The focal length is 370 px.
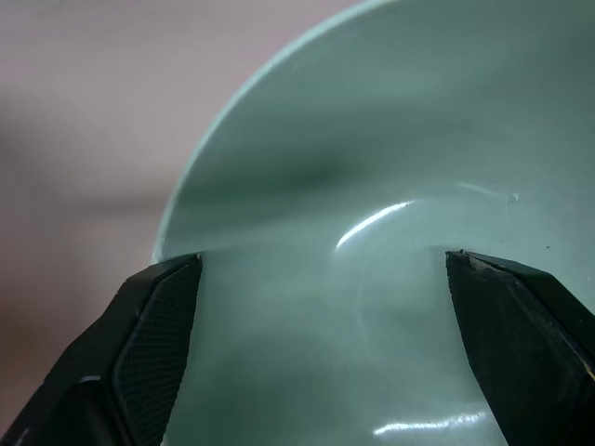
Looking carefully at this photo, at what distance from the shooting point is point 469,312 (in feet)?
0.300

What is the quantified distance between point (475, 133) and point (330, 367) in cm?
8.2

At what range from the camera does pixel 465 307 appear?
9.3cm

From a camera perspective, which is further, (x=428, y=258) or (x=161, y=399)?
(x=428, y=258)

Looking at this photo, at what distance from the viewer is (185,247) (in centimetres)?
9.7

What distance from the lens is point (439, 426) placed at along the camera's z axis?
10.7cm

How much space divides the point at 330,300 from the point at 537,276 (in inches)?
2.26

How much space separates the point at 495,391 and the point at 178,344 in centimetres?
7.1

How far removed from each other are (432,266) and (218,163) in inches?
2.74

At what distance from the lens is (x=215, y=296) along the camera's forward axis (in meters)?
0.103

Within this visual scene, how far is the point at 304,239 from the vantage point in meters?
0.112

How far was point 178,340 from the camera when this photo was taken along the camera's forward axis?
0.084 metres

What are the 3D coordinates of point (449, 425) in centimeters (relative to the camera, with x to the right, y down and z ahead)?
(4.6, 5.9, 10.6)

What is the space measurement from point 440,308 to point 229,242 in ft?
0.219

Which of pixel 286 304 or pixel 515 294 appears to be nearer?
pixel 515 294

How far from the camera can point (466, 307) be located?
0.092 metres

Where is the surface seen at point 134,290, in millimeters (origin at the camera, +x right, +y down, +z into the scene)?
(-32, 14, 75)

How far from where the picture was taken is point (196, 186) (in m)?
0.093

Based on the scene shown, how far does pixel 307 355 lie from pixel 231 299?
30 millimetres

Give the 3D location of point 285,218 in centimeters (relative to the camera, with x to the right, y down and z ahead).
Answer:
(-0.2, -0.2, 11.0)

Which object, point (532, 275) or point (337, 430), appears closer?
point (532, 275)
